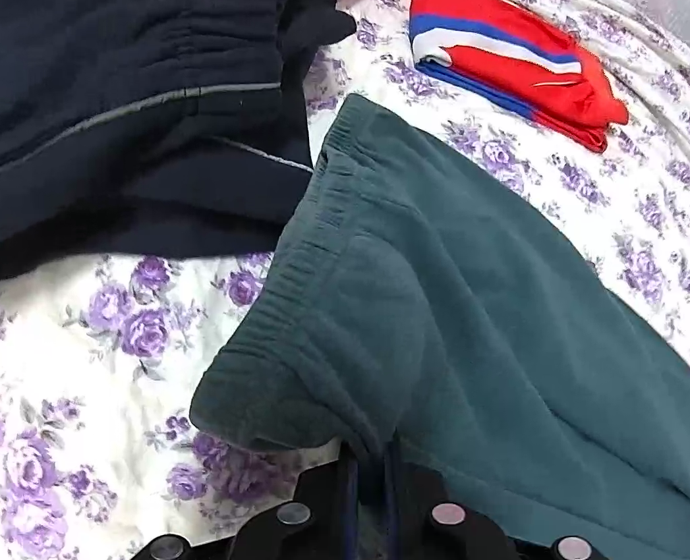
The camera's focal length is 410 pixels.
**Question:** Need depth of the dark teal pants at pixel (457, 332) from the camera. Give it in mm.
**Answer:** 165 mm

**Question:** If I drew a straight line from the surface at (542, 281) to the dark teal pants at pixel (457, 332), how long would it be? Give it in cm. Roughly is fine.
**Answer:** 8 cm

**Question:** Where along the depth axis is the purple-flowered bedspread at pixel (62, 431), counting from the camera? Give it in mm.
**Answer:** 121 mm

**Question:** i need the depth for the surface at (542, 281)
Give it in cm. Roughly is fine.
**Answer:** 20 cm

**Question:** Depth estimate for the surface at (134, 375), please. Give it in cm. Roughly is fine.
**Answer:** 15 cm

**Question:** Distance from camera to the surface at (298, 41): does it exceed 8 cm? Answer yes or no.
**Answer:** yes

